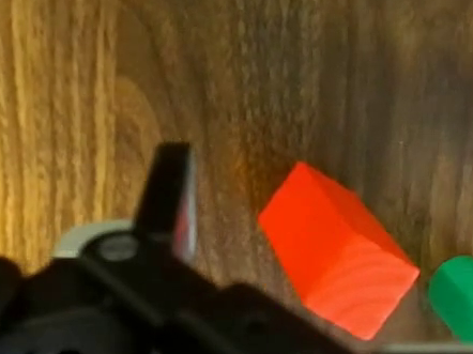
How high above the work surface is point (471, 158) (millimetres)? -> 0 mm
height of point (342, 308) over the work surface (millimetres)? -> 61 mm
